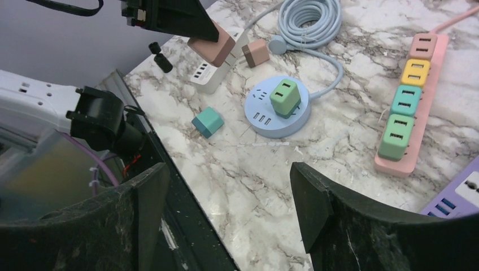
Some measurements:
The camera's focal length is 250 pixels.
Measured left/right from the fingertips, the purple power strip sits 23.6 cm right.
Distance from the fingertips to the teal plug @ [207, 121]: 29.9 cm.
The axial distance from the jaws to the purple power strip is 2.7 cm.
